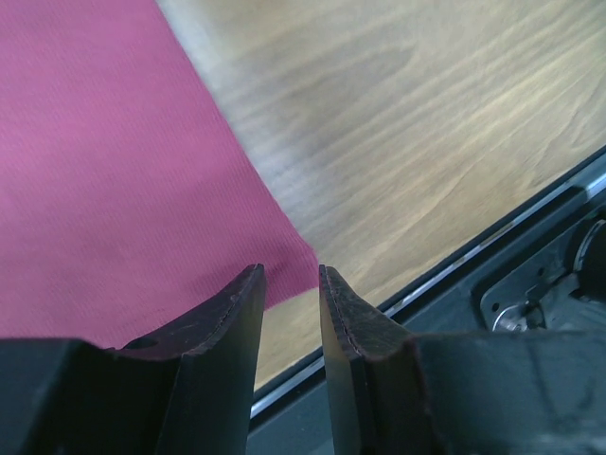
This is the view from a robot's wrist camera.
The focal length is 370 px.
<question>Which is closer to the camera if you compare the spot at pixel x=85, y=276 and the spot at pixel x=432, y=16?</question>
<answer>the spot at pixel x=85, y=276</answer>
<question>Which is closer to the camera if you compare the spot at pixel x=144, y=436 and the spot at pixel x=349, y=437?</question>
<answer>the spot at pixel x=144, y=436</answer>
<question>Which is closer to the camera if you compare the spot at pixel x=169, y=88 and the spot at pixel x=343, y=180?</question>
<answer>the spot at pixel x=169, y=88</answer>
